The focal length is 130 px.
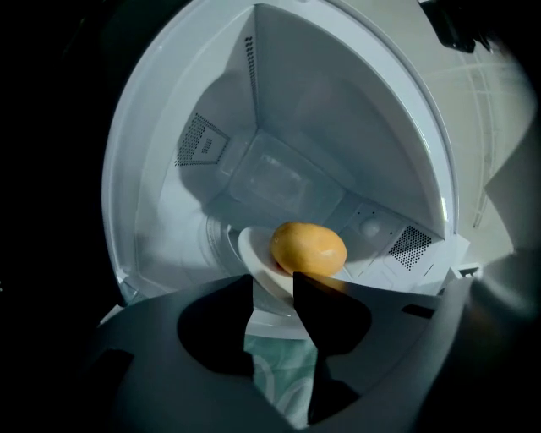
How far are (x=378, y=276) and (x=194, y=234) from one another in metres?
0.272

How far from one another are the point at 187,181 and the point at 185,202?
1.02 inches

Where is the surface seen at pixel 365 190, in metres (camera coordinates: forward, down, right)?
(0.237, -0.050, 0.203)

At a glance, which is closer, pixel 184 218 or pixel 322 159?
pixel 184 218

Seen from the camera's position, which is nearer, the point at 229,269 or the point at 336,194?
the point at 229,269

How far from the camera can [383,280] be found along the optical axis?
5.86 inches

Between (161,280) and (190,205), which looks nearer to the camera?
(161,280)

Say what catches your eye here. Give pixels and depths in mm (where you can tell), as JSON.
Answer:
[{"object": "cavity walls", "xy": [322, 110]}, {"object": "yellow-orange round food", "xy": [308, 248], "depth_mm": 113}, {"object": "white plate", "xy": [253, 257]}]

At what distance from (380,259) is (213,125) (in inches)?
12.28

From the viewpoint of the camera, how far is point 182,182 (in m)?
0.127

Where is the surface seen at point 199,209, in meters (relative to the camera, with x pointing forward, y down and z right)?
(0.168, -0.007, -0.103)

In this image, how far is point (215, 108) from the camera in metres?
0.098

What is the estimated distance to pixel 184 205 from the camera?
13.6cm

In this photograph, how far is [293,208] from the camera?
352 mm

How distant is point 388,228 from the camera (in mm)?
179

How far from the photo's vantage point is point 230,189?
30.4 centimetres

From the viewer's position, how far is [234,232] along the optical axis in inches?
7.13

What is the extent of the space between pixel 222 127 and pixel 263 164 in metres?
0.159
